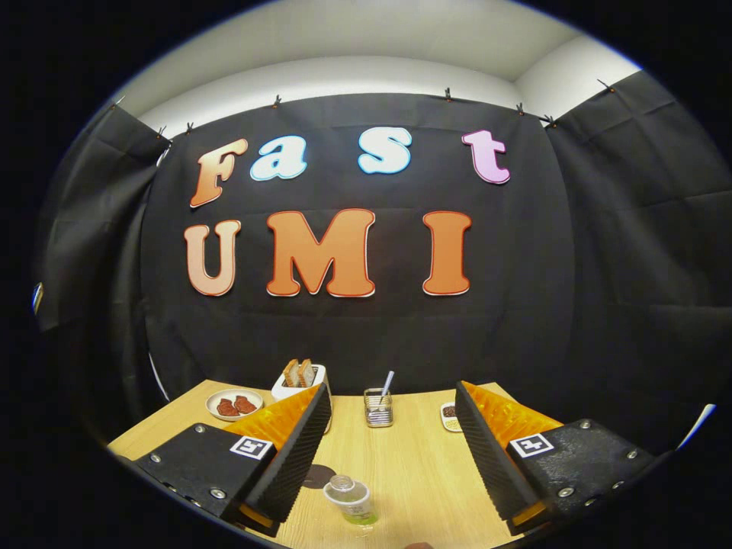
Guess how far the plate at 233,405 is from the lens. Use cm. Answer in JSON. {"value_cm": 57.7}
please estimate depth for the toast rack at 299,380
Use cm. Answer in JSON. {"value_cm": 56.7}
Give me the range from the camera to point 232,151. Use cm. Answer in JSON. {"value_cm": 80.4}
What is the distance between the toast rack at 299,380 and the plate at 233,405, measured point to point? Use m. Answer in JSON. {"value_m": 0.276}
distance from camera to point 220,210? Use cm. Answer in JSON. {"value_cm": 79.6}
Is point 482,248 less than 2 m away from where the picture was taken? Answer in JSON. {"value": true}
